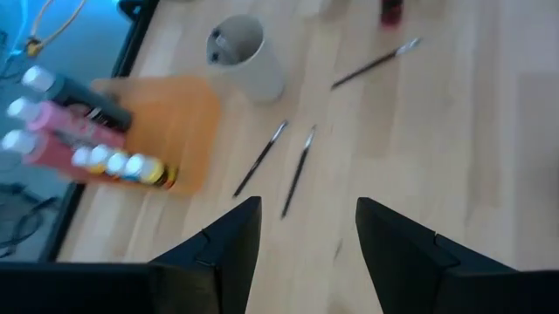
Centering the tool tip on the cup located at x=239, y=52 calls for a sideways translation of 7.2 centimeters to the left.
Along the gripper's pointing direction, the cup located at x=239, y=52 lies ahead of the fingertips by 33.6 centimeters.
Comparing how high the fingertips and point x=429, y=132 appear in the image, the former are lower.
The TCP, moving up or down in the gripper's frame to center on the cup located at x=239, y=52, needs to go 6.2 centimeters up.
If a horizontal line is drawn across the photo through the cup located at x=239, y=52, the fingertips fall below it.
